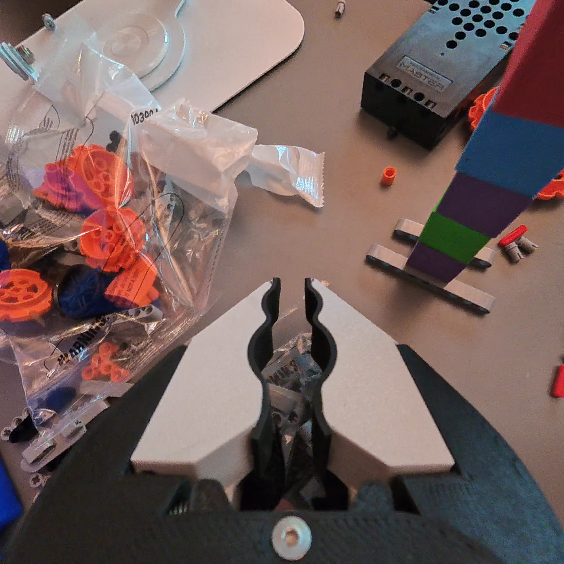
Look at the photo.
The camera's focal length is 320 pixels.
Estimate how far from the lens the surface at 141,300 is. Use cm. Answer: 18.2 cm or so.
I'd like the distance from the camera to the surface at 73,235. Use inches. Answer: It's roughly 7.5 in from the lens.
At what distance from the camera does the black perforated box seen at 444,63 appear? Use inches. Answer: 7.7 in.
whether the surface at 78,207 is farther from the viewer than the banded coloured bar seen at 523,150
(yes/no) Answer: Yes
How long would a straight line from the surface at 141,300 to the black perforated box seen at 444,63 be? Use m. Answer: Around 0.219 m.
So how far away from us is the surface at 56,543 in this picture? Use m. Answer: It's about 0.049 m away.
